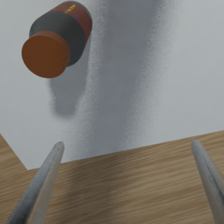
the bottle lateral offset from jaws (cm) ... 4.6 left
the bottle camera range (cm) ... 14.1
